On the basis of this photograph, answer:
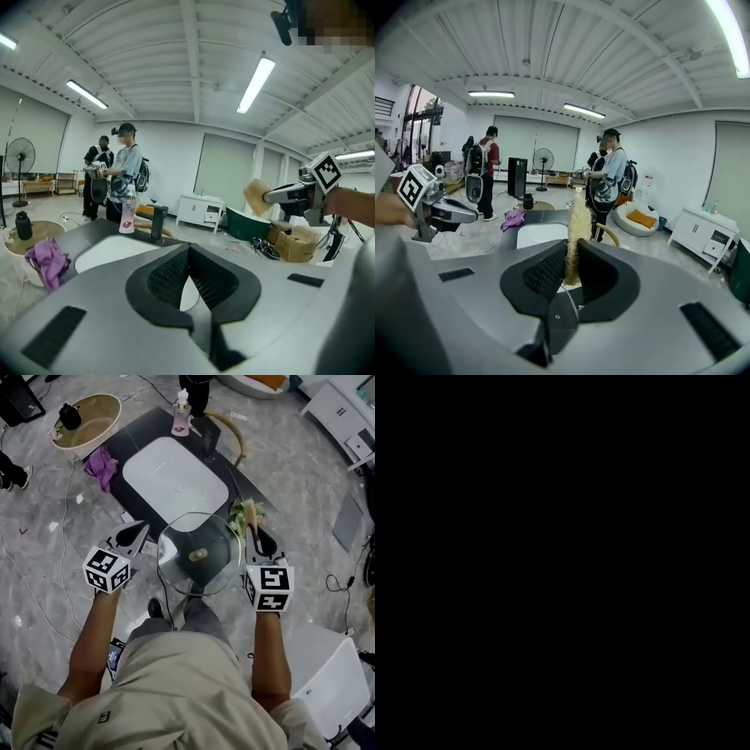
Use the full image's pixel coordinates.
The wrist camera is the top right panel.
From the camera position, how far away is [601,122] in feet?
13.106

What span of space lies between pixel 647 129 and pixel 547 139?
3590 millimetres

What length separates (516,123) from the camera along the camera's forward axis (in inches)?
154.77

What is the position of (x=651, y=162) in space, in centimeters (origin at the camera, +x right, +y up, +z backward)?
(225.3, 63.4, -225.1)

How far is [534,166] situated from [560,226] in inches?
139.31

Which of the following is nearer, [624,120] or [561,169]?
[624,120]

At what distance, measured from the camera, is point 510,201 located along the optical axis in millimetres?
2731

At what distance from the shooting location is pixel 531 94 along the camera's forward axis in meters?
2.644

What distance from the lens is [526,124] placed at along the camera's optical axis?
400.9cm

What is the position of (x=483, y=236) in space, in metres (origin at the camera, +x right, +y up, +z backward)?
(-1.195, -0.732, -1.428)

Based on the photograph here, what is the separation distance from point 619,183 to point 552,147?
380.3 centimetres

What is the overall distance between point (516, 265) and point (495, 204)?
9.524 feet

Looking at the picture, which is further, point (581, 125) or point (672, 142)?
point (581, 125)

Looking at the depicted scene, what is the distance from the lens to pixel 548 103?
10.285ft

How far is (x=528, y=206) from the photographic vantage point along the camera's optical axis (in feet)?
4.839

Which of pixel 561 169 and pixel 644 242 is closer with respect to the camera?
pixel 644 242

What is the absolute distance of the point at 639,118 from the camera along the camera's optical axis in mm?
2339

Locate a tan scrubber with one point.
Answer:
[575,227]
